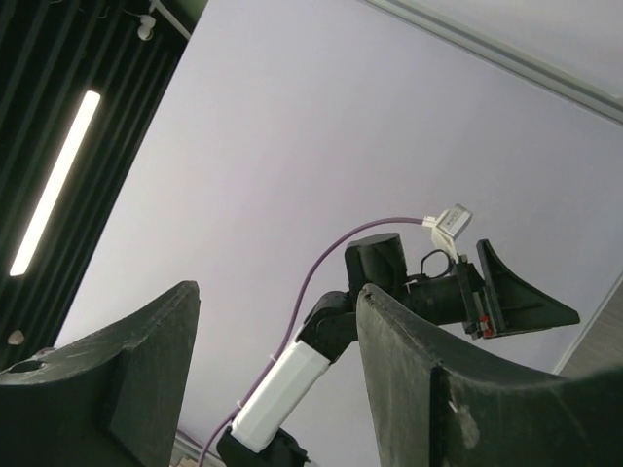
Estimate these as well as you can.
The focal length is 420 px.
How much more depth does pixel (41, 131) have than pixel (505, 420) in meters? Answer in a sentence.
The depth gap between pixel (505, 420) and the farther pixel (41, 131) is 2.00 m.
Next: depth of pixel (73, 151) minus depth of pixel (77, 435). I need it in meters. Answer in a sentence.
The difference in camera distance, pixel (73, 151) minus pixel (77, 435), is 2.24 m.
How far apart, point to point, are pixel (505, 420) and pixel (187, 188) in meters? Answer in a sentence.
Pixel (505, 420) and pixel (187, 188) are 0.90 m apart.
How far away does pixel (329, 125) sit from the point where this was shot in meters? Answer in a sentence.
Relative to the camera, pixel (329, 125) sits at a depth of 0.85 m.
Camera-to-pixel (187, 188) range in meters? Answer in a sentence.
The camera is separated from pixel (187, 188) by 0.89 m.
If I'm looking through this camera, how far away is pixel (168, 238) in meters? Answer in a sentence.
The distance from the camera to pixel (168, 238) is 0.90 m.
